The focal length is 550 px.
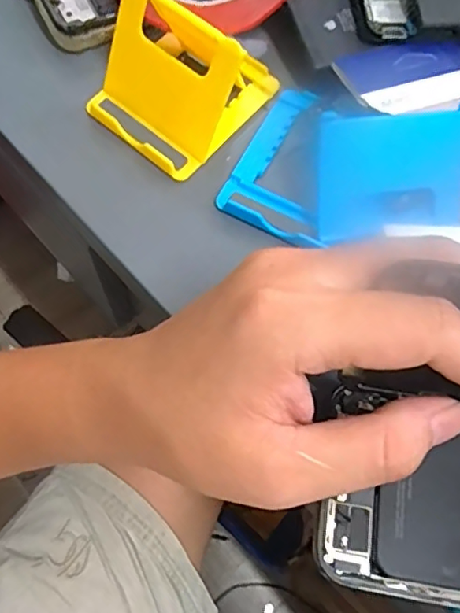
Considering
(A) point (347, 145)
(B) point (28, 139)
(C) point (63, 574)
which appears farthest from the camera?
(C) point (63, 574)

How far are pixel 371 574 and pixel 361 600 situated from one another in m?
0.47

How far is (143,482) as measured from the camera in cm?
44.9

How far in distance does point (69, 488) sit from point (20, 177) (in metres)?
0.74

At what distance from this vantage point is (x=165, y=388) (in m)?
0.19

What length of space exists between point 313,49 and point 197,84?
0.07 meters

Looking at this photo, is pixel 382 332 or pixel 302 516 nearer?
pixel 382 332

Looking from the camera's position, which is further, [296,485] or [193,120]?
[193,120]

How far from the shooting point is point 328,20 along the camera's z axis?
0.29 m

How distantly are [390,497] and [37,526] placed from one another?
1.062ft

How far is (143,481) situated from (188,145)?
286 millimetres

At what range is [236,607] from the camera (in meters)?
0.86

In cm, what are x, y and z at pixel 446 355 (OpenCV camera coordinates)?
(6.4, 1.5, 16.7)

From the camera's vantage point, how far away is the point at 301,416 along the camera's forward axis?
0.18 meters

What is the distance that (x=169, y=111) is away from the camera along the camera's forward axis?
28.1cm

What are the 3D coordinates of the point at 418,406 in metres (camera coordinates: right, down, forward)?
(0.062, 0.033, 0.184)

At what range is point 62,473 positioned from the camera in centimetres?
45.9

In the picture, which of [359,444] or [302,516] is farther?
[302,516]

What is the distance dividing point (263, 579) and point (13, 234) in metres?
0.80

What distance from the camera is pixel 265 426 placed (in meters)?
0.18

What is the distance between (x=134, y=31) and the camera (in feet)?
0.87

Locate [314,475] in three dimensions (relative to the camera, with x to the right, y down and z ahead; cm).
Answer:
(2.6, 5.3, 17.2)

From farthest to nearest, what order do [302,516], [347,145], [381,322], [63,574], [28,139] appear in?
1. [302,516]
2. [63,574]
3. [28,139]
4. [347,145]
5. [381,322]
